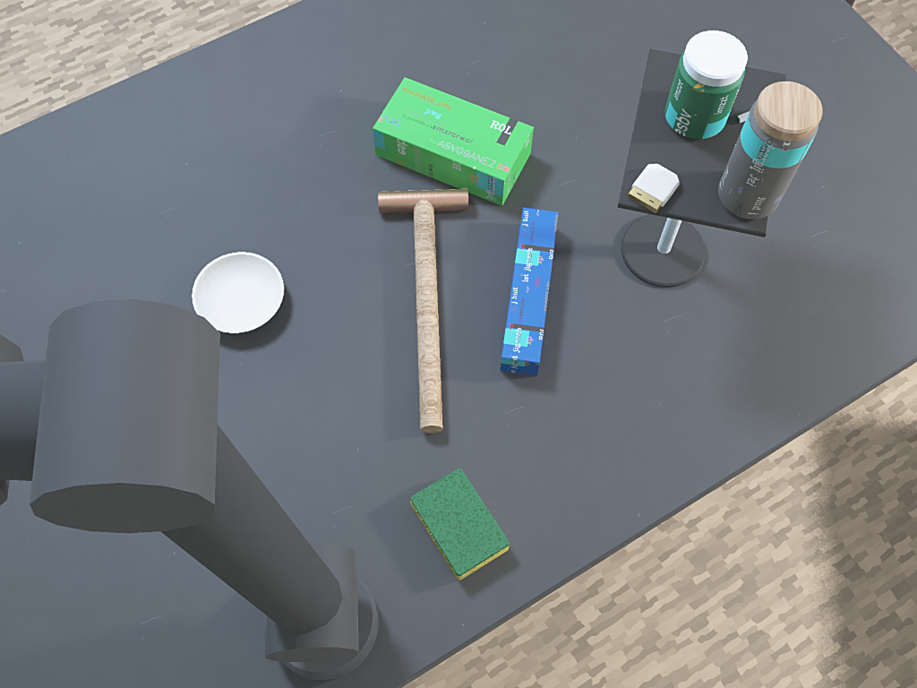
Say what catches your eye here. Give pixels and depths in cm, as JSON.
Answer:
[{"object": "hammer", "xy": [426, 288], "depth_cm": 119.6}, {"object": "box", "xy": [529, 292], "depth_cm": 118.0}]

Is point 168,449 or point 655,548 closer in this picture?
point 168,449

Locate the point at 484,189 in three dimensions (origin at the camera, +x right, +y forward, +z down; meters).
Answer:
(0.033, 1.259, -0.191)

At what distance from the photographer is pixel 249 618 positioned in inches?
41.70

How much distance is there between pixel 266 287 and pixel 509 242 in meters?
0.30

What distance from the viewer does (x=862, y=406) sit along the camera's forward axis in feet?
6.45

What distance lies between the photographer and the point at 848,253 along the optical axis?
1250mm

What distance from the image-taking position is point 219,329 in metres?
1.17

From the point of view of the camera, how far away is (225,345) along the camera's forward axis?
119.1 cm

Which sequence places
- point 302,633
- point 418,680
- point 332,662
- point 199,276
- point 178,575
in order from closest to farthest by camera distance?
1. point 302,633
2. point 332,662
3. point 178,575
4. point 199,276
5. point 418,680

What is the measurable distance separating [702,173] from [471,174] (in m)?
0.32

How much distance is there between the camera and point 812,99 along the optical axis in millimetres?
884

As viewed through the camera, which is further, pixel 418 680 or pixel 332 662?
pixel 418 680

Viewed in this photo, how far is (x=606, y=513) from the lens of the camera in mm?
1109

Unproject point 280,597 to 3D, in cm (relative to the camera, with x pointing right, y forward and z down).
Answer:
(-13.5, 77.7, 19.4)

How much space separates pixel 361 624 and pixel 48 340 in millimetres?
598

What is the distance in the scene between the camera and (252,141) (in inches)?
51.69

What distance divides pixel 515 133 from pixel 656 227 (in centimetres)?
20.8
